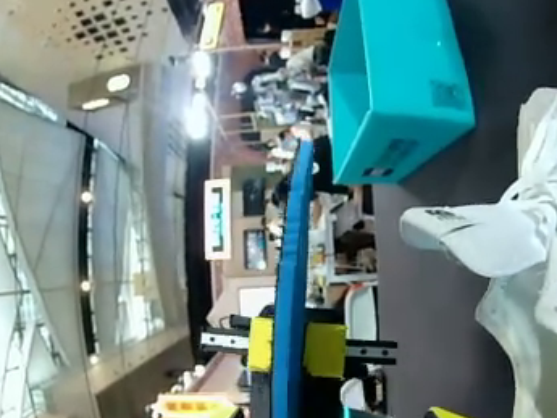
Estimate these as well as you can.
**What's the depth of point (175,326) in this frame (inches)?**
249.3

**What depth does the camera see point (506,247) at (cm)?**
14.0

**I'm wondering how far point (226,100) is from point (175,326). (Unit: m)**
4.440

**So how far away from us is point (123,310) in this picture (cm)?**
584.8

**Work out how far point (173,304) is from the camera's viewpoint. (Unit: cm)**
636.4

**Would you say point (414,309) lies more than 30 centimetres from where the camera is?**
yes

